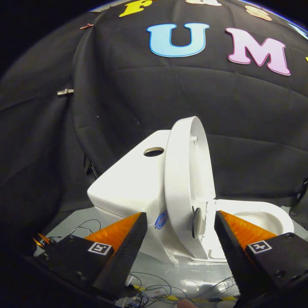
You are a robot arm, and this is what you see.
How far away does the bowl at (x=268, y=218) sit from the point where this was shot (cm)?
Answer: 37.7
Give me the range from the camera to the toilet lid at (x=187, y=179). Answer in cm.
Answer: 16.0
Can you tell me whether the surface at (x=66, y=179) or the tank at (x=131, y=184) is closer to the camera?
Answer: tank at (x=131, y=184)
Give the depth of the surface at (x=273, y=108) relative to the camera. Answer in cm.
Answer: 46.4
How far is the surface at (x=184, y=173) from me, looking through this camera (cm)?
Answer: 16.5
Tell me: the surface at (x=89, y=179) or the surface at (x=209, y=241), which is nearer the camera?
Answer: surface at (x=209, y=241)
How much larger is the depth of the surface at (x=208, y=253) than that of the surface at (x=112, y=192) (cm)?
Answer: 8.8
How far would I have to move to get from the tank at (x=131, y=184) to the toilet lid at (x=187, y=179) in a straight line (cm)?
Answer: 10.0
